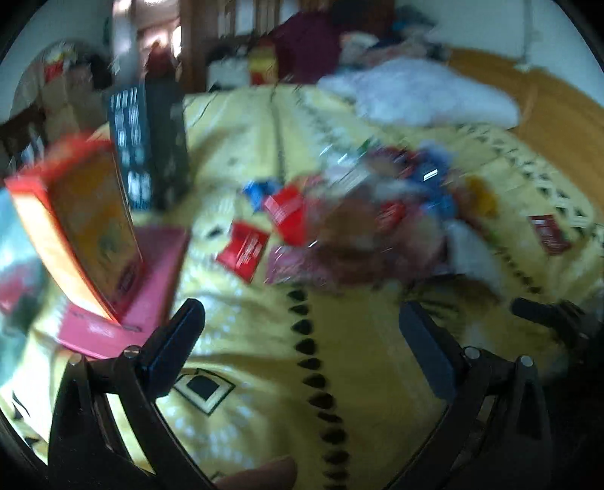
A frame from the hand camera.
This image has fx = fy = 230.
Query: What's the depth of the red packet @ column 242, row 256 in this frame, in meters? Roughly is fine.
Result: 0.24 meters.
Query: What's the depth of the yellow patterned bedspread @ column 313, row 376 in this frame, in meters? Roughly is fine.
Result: 0.16 meters.
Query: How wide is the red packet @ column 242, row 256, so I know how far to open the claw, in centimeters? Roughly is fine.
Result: 4 centimeters.
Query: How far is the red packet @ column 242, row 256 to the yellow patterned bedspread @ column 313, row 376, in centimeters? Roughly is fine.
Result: 14 centimeters.
